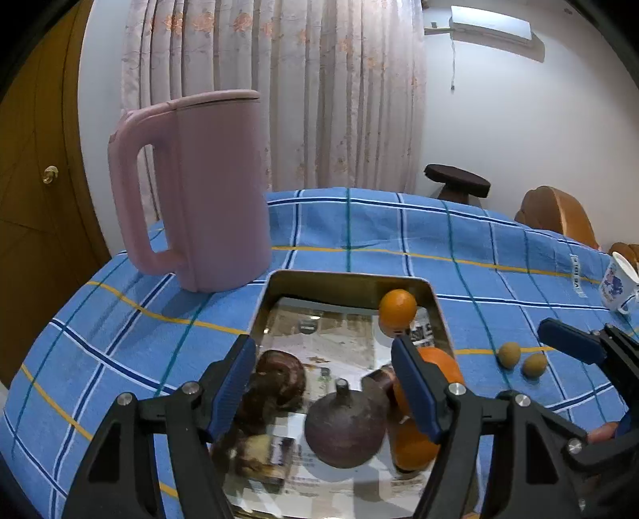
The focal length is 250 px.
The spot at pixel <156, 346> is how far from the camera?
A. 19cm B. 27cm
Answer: A.
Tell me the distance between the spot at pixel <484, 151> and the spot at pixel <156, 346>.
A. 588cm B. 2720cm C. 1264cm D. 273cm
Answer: D.
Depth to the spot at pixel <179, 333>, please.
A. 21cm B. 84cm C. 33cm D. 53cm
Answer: A.
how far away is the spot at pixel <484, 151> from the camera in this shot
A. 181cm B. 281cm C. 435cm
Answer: A.
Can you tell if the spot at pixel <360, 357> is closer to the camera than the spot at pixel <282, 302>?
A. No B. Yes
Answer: B.
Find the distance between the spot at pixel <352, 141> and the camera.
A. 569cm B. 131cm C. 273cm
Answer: B.
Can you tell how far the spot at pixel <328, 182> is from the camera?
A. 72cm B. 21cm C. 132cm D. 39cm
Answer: C.
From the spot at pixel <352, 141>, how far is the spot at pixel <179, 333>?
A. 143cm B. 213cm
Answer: A.
